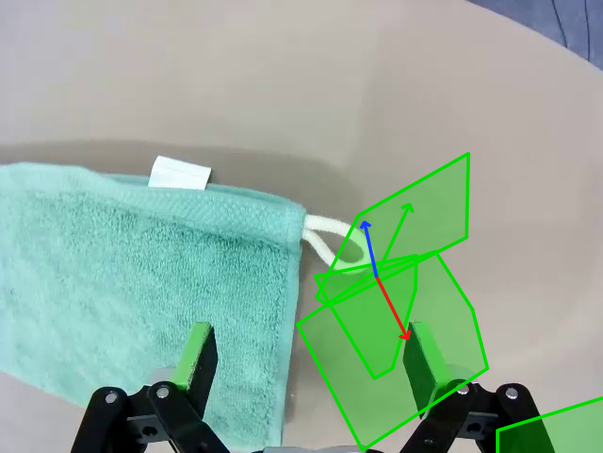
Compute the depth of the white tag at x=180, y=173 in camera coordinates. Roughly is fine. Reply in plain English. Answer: The white tag at x=180, y=173 lies at roughly 163 mm from the camera.
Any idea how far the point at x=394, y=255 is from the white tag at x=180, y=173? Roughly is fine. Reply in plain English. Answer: The straight-line distance between the point at x=394, y=255 and the white tag at x=180, y=173 is 117 mm.
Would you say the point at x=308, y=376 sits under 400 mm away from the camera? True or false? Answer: true
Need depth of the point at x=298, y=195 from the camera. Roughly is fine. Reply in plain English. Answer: The distance between the lens and the point at x=298, y=195 is 165 mm.
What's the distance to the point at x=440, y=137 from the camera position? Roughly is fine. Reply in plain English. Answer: Looking through the camera, the point at x=440, y=137 is about 155 mm away.
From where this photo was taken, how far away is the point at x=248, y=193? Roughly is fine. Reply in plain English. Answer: Measured from the camera, the point at x=248, y=193 is 160 mm away.
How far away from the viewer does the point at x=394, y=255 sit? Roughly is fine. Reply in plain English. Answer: The depth of the point at x=394, y=255 is 171 mm.
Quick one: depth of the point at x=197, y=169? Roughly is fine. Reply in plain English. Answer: From where the picture was taken, the point at x=197, y=169 is about 163 mm away.
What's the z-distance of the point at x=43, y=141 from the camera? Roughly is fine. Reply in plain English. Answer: The point at x=43, y=141 sits 161 mm from the camera.
